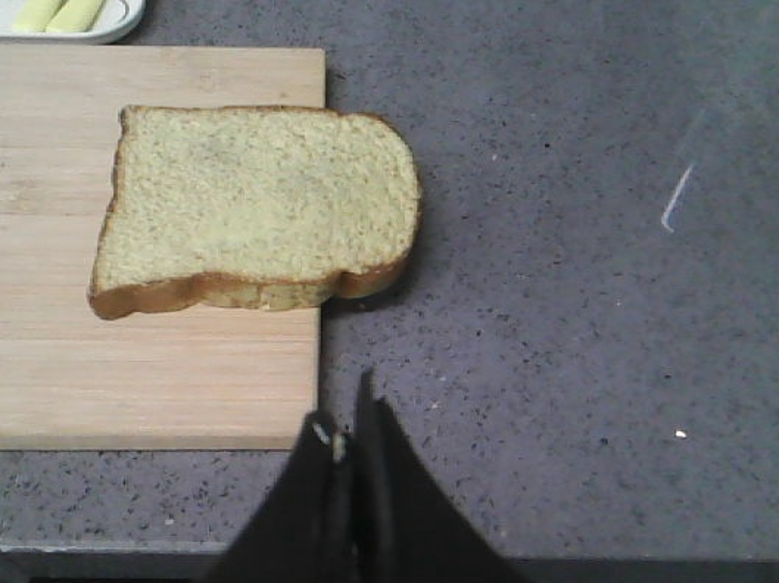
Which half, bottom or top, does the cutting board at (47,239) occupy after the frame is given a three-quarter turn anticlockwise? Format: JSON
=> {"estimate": "top"}
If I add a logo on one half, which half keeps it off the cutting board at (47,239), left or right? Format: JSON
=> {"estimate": "right"}
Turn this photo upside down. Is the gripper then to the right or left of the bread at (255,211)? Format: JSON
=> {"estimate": "left"}
